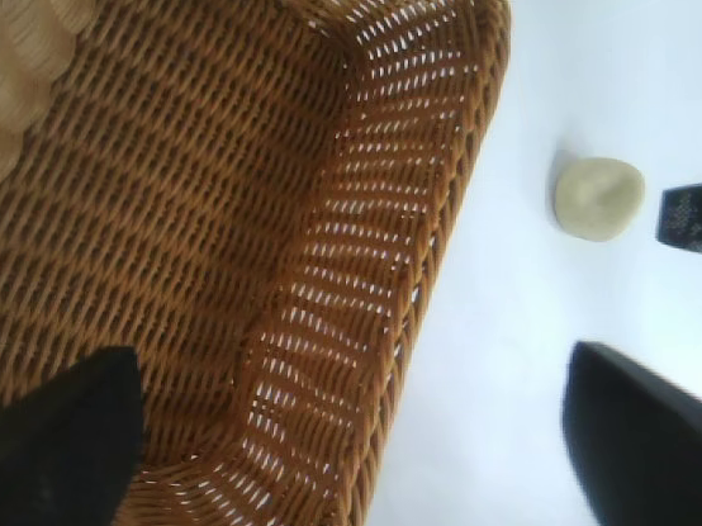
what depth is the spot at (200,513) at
10.2 inches
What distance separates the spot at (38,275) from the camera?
9.9 inches
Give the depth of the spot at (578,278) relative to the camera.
18.7 inches
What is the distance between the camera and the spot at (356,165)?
12.5 inches
